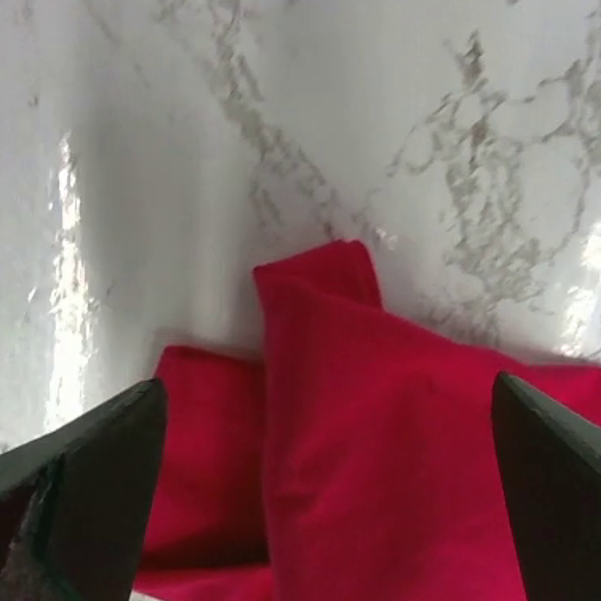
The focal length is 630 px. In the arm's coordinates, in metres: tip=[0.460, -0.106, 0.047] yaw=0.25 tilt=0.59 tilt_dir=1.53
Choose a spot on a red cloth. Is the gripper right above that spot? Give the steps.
Red cloth: pixel (341, 459)
Where the gripper would land: (313, 362)
Offset right in the picture ~ 0.008 m
Offset up in the picture ~ -0.031 m
Picture right, in the arm's axes = (cos(yaw), sin(yaw)) = (cos(0.25), sin(0.25)) = (0.969, 0.247)
Picture up, in the arm's axes = (-sin(yaw), cos(yaw)) = (-0.247, 0.969)
Move = offset right * picture right + offset up * picture up = 0.008 * (0.969, 0.247) + (-0.031) * (-0.247, 0.969) = (0.015, -0.028) m
New position = tip + move = (0.460, -0.106) + (0.015, -0.028) = (0.475, -0.134) m
Length of the move = sqrt(0.015**2 + (-0.028)**2) = 0.032 m
Lined up (within 0.02 m)? 0.032 >= 0.02, so no
